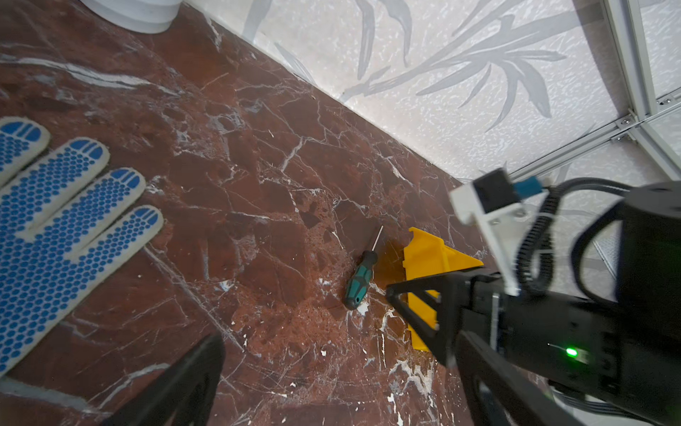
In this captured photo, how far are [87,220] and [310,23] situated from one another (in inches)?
15.86

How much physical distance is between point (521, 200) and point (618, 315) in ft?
0.275

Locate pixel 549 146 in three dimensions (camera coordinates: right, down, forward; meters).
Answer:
(0.595, -0.174, 0.674)

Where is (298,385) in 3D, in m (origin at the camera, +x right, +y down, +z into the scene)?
(-0.040, 0.157, 0.231)

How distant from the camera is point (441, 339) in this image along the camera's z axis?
0.610 ft

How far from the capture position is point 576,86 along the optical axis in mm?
527

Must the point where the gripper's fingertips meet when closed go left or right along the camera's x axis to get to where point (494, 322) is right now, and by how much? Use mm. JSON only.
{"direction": "right", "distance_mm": 107}

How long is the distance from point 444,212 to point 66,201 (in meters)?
0.606

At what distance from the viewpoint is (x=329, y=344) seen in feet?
0.875

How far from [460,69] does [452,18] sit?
0.322 feet

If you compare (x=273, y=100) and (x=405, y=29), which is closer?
(x=273, y=100)

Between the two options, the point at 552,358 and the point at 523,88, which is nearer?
the point at 552,358

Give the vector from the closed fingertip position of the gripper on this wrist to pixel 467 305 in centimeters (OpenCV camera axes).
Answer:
(9.6, 1.4, 8.4)

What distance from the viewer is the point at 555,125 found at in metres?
0.614

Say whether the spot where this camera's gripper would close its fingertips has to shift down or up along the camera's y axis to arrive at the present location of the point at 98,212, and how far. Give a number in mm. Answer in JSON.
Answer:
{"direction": "up", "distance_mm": 51}

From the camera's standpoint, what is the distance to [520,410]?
0.062 m

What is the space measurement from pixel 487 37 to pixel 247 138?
1.519 feet

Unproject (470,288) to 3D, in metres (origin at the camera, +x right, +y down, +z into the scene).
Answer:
(0.098, 0.054, 0.179)

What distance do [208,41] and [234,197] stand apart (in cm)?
22.9

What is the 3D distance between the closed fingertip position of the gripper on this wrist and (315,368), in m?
0.184

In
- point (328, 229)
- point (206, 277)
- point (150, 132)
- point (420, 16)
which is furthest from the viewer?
point (420, 16)

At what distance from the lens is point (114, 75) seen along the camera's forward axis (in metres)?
0.241

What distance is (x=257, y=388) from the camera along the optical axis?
210 millimetres

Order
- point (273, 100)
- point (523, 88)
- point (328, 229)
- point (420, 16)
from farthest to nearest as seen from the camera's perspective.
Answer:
point (523, 88) → point (420, 16) → point (273, 100) → point (328, 229)

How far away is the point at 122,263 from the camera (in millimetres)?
185

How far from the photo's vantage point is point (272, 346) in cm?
23.1

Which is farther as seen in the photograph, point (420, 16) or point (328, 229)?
point (420, 16)
